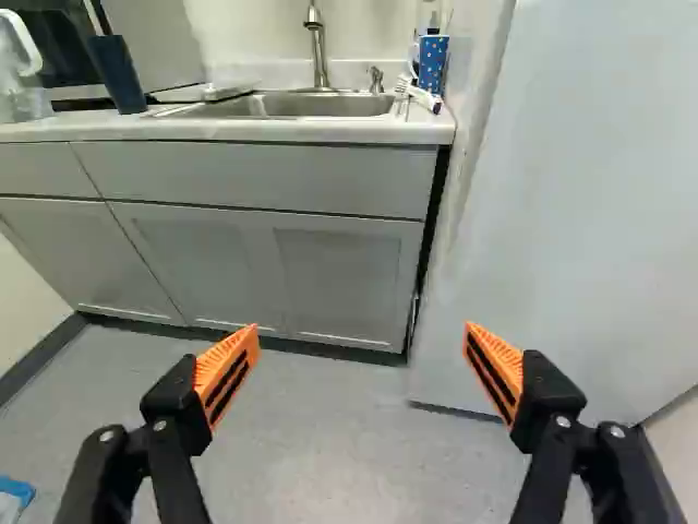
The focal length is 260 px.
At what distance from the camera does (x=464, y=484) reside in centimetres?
68.6

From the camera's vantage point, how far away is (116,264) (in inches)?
36.37

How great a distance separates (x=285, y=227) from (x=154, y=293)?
0.699 meters

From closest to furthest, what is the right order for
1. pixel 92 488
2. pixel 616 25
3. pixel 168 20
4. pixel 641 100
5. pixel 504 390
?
1. pixel 92 488
2. pixel 504 390
3. pixel 616 25
4. pixel 641 100
5. pixel 168 20

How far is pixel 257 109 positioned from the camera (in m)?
0.903

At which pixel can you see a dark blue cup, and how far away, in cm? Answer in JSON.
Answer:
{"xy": [118, 74], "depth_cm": 60.1}

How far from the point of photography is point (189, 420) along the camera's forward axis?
0.360ft

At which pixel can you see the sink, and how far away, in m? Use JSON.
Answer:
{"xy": [291, 106], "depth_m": 0.899}

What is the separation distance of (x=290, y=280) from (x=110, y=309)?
89.6 centimetres

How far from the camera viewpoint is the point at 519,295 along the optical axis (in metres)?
0.530

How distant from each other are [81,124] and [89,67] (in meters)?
0.250

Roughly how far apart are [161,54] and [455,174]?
99.9 cm

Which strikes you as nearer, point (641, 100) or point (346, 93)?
point (641, 100)

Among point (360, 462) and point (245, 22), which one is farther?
point (245, 22)

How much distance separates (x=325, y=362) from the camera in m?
0.969

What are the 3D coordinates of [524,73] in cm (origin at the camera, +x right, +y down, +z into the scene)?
(20.3, -24.3, 30.9)

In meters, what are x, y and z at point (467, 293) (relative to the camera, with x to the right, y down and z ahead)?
(0.231, 0.044, 0.547)

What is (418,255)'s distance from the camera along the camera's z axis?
0.683m

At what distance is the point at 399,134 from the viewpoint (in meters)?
0.503
